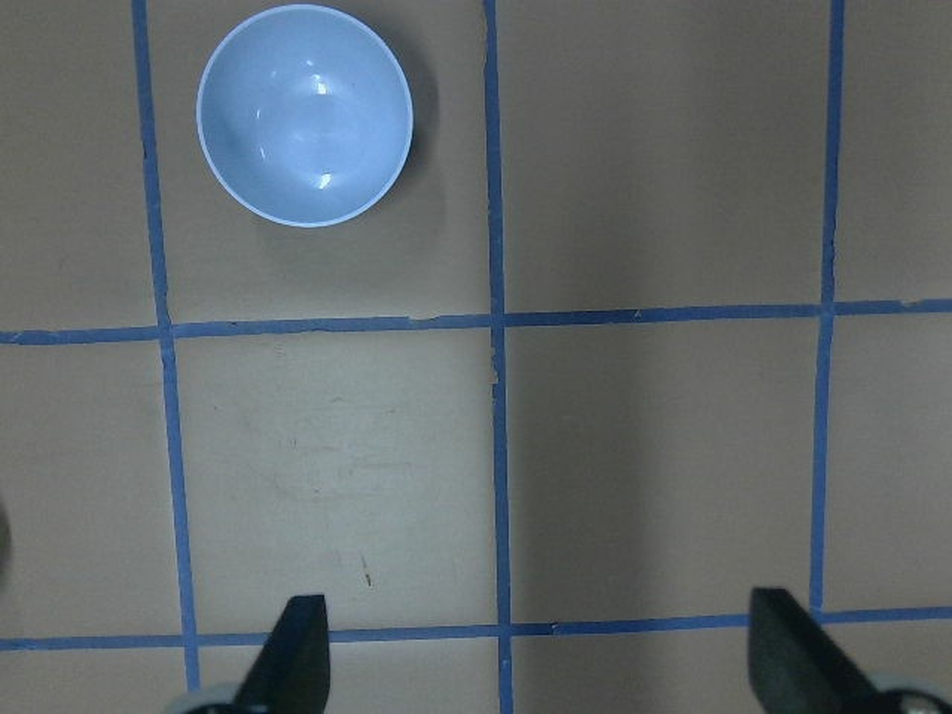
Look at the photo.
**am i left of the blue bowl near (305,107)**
No

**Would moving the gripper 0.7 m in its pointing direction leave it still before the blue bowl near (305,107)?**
No

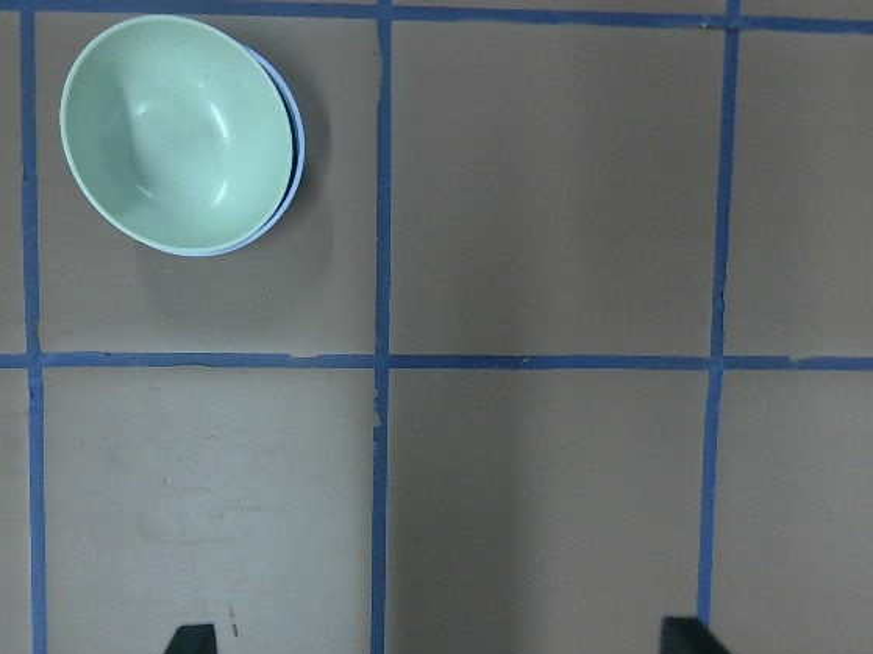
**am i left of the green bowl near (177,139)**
No

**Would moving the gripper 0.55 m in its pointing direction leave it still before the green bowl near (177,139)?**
No

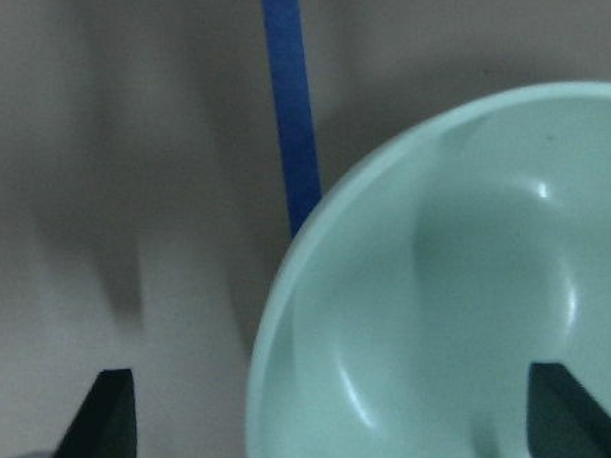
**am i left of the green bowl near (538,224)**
Yes

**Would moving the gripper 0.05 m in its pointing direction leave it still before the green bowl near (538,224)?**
No

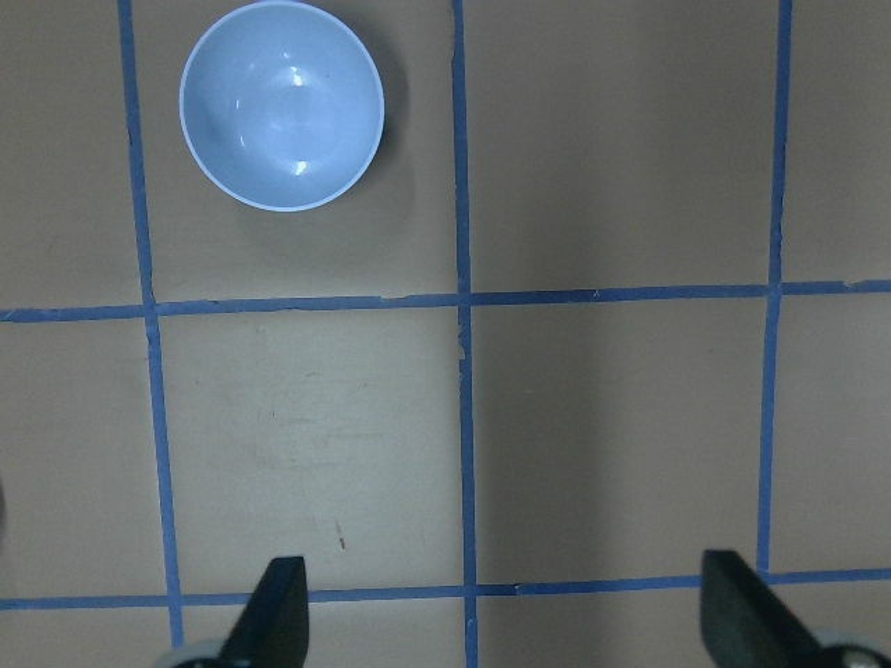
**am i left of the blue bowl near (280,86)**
No

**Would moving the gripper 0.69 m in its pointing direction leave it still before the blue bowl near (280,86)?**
No

